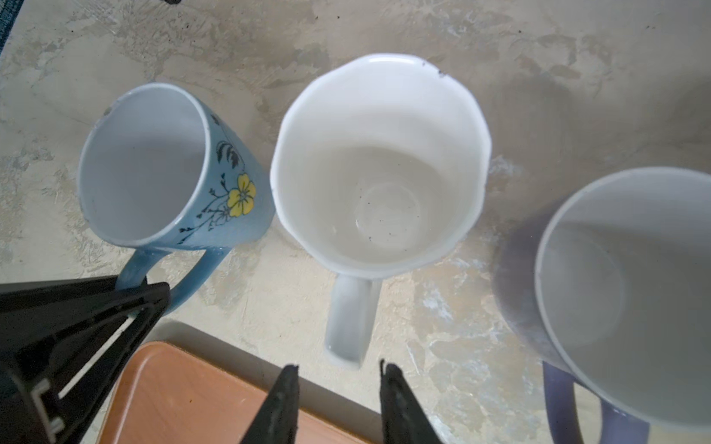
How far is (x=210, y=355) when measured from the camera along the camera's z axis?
22.6 centimetres

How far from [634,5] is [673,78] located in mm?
57

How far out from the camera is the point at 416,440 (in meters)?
0.065

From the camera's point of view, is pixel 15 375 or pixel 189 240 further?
pixel 189 240

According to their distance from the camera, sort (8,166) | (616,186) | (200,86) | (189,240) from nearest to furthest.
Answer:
(616,186), (189,240), (200,86), (8,166)

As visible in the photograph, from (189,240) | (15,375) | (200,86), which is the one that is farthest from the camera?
(200,86)

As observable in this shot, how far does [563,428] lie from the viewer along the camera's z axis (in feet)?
0.492

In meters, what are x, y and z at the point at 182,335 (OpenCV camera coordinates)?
(-0.144, 0.088, 0.233)

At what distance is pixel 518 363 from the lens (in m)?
0.191

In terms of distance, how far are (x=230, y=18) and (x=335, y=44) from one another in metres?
0.117

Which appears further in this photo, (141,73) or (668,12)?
(141,73)

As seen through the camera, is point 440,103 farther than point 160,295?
No

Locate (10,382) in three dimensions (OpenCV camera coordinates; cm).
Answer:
(-10.5, 4.6, 8.3)

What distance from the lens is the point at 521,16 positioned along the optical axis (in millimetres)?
228

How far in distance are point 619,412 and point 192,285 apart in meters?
0.218

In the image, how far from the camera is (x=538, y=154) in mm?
209

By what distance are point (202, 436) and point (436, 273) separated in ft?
0.685

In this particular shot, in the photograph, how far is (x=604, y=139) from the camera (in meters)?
0.203

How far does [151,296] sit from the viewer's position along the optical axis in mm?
152

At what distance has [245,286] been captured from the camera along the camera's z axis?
0.756ft

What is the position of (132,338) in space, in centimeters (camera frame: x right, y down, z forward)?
(-11.5, 5.6, 14.3)

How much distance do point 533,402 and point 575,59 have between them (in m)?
0.220

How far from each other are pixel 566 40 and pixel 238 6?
28.6cm
